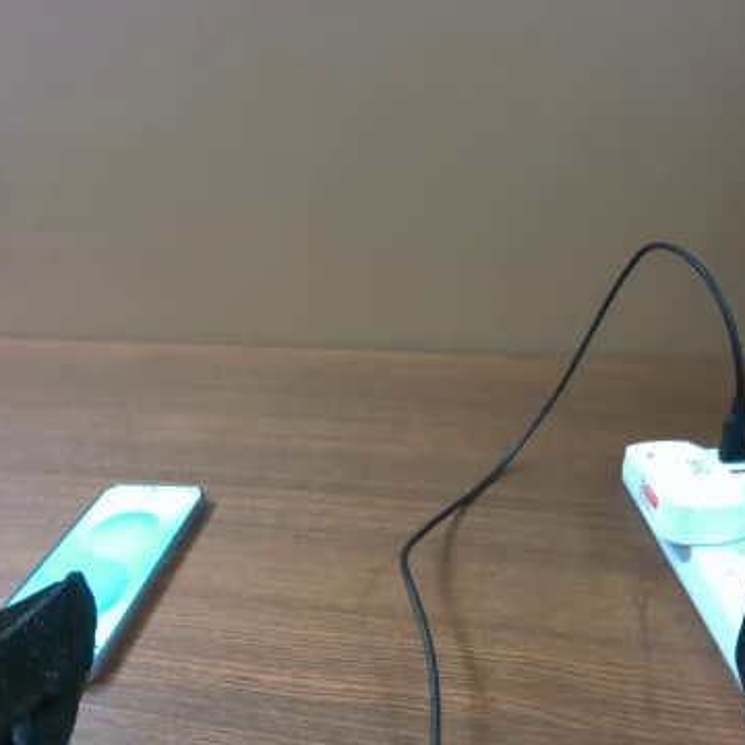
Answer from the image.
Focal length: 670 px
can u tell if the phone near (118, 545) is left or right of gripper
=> Looks like left.
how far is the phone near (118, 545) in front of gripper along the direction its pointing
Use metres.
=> It's 0.236 metres.
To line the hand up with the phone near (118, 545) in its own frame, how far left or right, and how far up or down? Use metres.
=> It's 0.174 metres to the left and 0.180 metres down in the gripper's frame.
